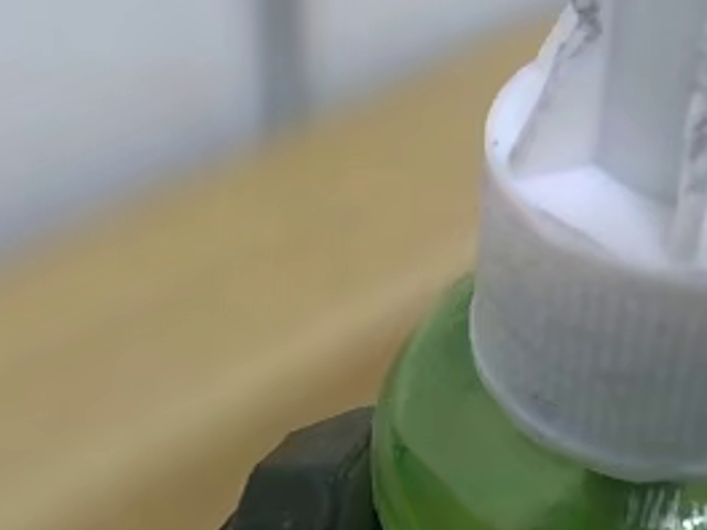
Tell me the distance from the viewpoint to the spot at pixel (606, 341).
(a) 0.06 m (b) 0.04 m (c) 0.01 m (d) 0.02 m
a
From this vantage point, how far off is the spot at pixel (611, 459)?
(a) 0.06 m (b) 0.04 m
a
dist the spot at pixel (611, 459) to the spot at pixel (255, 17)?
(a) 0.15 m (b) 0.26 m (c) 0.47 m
a
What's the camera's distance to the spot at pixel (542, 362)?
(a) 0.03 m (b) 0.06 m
b
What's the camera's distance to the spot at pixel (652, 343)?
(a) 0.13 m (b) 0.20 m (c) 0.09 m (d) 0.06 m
d
